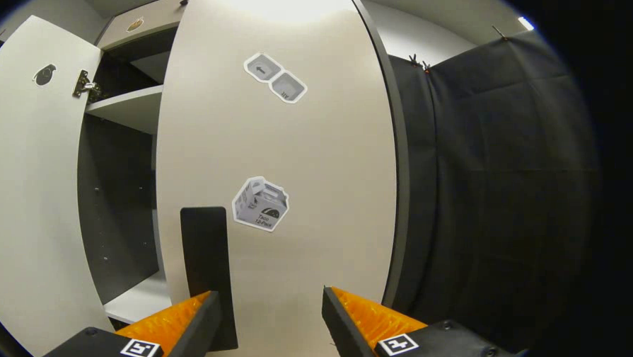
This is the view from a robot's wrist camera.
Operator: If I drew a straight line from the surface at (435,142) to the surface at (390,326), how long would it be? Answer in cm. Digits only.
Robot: 111.0
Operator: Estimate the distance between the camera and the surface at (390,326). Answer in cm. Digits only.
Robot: 8.5
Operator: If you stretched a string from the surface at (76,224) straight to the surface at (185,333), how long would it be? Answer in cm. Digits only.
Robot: 33.9
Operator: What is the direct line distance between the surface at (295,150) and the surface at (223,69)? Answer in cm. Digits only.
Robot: 13.4
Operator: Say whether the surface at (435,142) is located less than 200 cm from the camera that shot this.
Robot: yes
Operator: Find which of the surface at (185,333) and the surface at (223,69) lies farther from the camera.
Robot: surface at (223,69)
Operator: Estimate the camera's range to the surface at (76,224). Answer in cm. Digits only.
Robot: 19.7
